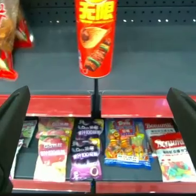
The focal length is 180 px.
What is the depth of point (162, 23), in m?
0.515
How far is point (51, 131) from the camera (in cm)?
71.8
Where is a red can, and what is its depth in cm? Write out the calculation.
Pixel: (94, 35)
Edges: (77, 39), (114, 39)
Span in the image = 114 - 77 = 37 px
Physical span ≈ 6.3 cm
Depth = focal length * physical span / span in the image = 180 * 6.3 / 37 = 30.6 cm
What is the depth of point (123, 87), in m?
0.320
